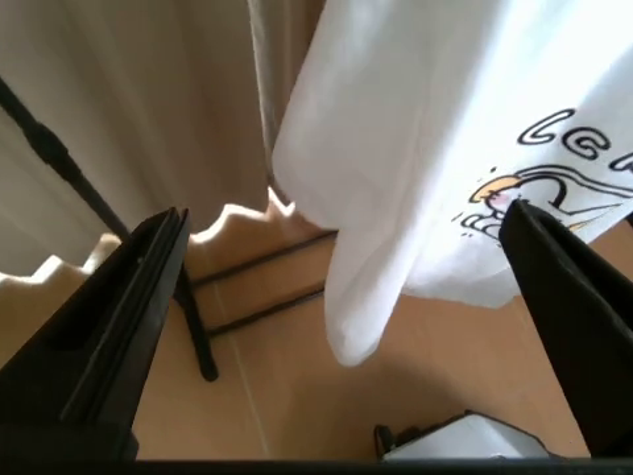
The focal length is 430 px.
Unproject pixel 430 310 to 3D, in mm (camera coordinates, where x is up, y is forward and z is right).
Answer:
(-223, 1325, 351)

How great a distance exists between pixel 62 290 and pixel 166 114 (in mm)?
753

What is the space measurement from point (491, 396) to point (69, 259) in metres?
1.314

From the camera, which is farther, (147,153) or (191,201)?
(191,201)

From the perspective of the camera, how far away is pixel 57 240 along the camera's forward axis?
1.210 meters

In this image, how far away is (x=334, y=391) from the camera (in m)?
1.220

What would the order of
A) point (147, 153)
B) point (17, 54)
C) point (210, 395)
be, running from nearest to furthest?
point (17, 54), point (147, 153), point (210, 395)

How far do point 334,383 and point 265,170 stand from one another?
64.0 cm

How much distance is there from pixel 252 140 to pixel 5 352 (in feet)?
3.144

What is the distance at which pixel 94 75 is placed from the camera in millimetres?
787

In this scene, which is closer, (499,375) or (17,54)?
(17,54)

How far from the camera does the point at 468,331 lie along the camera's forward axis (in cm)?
130.1

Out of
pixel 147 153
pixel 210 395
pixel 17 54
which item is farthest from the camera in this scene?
pixel 210 395

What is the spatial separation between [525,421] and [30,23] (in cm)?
143.1

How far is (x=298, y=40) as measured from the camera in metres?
0.891

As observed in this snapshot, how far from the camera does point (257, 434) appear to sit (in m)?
1.167

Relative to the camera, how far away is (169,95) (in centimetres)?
89.8

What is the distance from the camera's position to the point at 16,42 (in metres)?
0.681

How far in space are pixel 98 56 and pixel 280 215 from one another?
2.577 ft

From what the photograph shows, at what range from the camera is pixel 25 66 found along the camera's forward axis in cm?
72.0

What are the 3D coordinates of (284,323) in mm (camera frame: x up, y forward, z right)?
(-258, 1299, -96)

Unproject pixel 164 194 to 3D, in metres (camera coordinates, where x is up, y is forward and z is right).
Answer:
(0.120, 1.197, -0.422)
